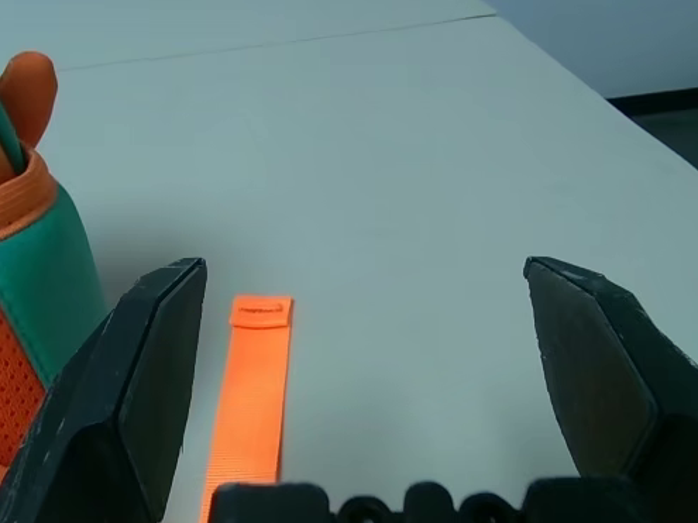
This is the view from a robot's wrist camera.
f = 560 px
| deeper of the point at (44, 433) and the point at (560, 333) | The point at (560, 333). |
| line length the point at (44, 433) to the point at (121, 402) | 1 cm. |
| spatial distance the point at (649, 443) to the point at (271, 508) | 5 cm. |
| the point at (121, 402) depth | 8 cm. |
